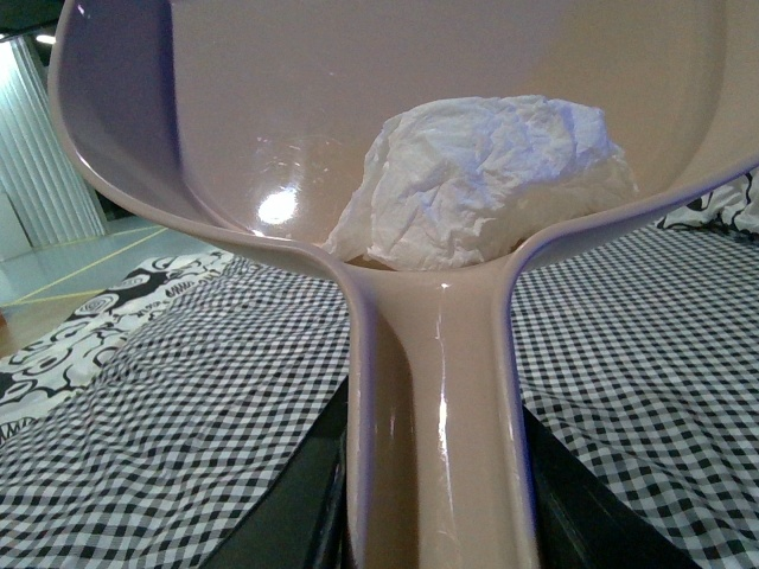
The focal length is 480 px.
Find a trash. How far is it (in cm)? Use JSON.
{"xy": [486, 184], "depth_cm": 11.3}
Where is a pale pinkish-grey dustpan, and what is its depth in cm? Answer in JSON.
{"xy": [236, 106], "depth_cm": 19.2}
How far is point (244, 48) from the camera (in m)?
0.196
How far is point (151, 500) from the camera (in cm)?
48.0
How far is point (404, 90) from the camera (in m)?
0.180
